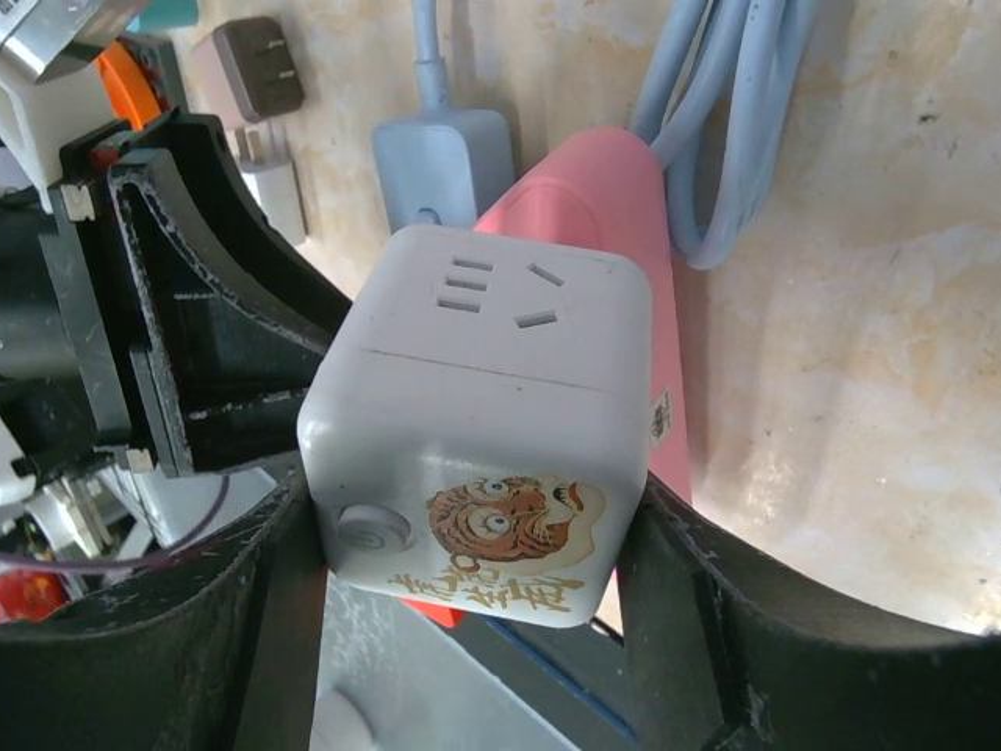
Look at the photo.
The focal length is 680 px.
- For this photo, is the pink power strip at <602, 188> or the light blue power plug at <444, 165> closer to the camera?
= pink power strip
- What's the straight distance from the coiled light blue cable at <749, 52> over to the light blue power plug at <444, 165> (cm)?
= 11
